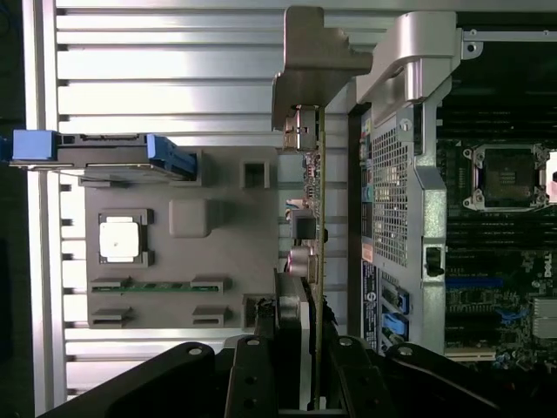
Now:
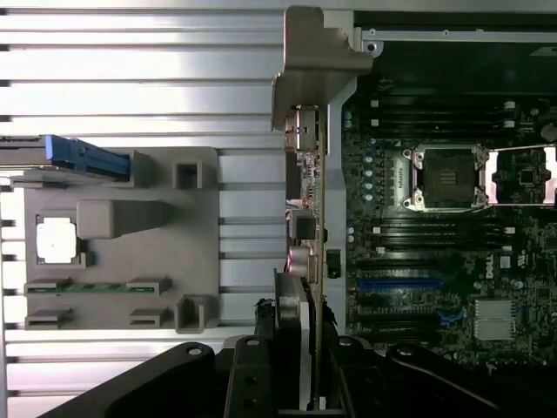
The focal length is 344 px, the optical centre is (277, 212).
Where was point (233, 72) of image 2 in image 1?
hidden
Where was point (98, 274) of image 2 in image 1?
[159, 273]
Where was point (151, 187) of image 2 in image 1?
[214, 187]
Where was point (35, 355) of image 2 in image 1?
[94, 354]
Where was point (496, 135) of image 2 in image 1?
[554, 135]
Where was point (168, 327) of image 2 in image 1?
[230, 326]
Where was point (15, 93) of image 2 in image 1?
[74, 93]
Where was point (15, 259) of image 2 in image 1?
[72, 258]
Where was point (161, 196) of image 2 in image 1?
[222, 195]
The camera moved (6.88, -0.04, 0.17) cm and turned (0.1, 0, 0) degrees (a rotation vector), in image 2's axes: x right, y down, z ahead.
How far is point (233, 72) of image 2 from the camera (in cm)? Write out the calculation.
Match in image 1: hidden, so can't triangulate
Depth ~ 38.9 cm
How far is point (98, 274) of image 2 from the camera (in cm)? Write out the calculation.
Match in image 1: (159, 273)
Lens distortion: small
Corrected for the turn = (159, 273) rotated by (-0.1, 0, 0) degrees = (159, 274)
Shift in x = 159 - 98 = 61 px
Pixels from centre = 159 - 277 = -118 px
Depth = (focal length * move right - pixels from centre * move ahead) / shift = (344 * 6.88 - (-118) * 0.17) / 61 = (2366.72 - (-20.06)) / 61 = 2386.78 / 61 = 39.1 cm
